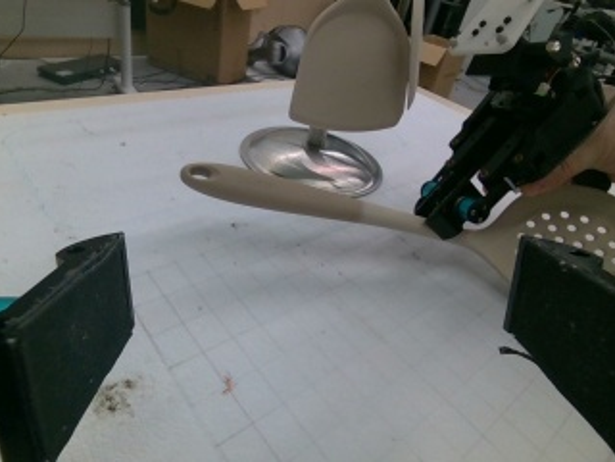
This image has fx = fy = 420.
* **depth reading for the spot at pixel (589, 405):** 7.7 centimetres
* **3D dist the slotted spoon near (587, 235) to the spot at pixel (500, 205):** 12.5 centimetres
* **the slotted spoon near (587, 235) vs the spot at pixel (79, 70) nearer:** the slotted spoon near (587, 235)
